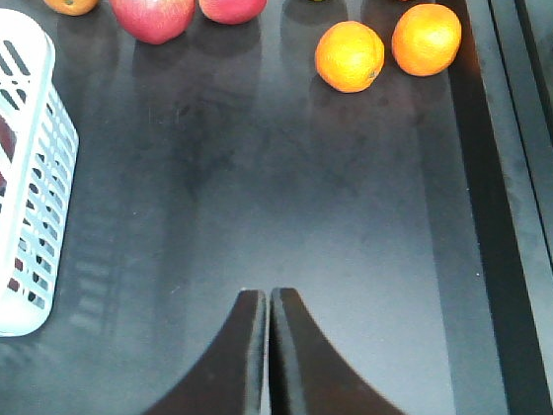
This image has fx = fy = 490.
3D distance between point (364,124) and point (281,216) ... 6 inches
point (510,369) compared to point (239,98), nearer ... point (510,369)
distance camera to point (535,141) ... 18 inches
sensor-to-point (323,146) distance ... 21 inches
lens-to-point (364,124) distance ... 21 inches
viewer distance to point (221,20) ... 22 inches
